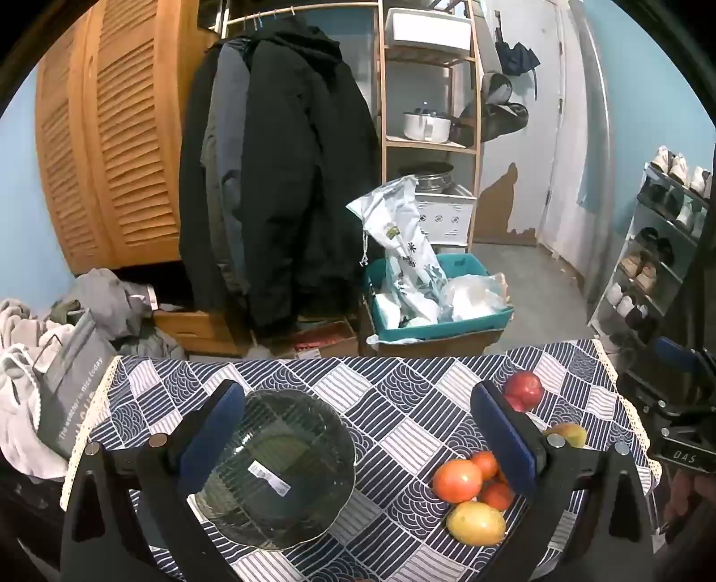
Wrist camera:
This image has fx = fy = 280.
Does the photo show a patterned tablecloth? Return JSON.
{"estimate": true}

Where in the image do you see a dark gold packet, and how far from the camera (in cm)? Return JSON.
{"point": null, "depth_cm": null}

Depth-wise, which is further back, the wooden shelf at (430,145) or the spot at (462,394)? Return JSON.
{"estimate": "wooden shelf at (430,145)"}

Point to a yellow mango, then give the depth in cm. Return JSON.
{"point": [475, 522], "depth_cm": 22}

